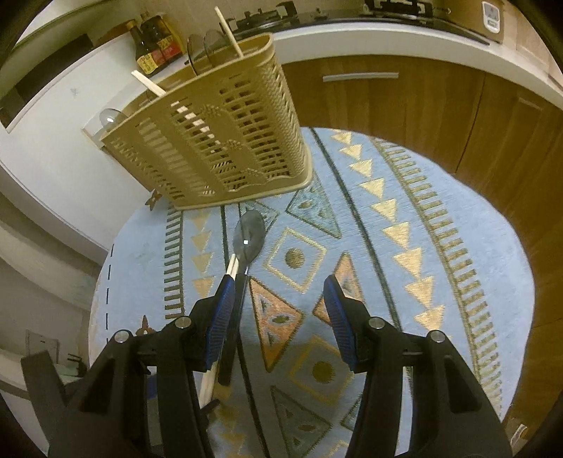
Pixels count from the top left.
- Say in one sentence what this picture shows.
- A gripper with black fingers reaches over a patterned blue cloth where a dark spoon lies near an olive-yellow utensil holder.
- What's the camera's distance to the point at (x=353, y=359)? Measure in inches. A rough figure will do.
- ~3 in
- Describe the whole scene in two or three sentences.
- A patterned blue cloth with triangles and squares is spread out in what looks like a kitchen, with wooden cabinets and a light countertop behind it. An olive-yellow perforated holder with utensils in it stands at the far side, and a dark spoon lies on the cloth in front of it. Black gripper fingers come in from the bottom of the view.
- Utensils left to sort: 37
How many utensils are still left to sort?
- 37 utensils
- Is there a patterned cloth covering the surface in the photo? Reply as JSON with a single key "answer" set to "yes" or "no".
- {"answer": "yes"}
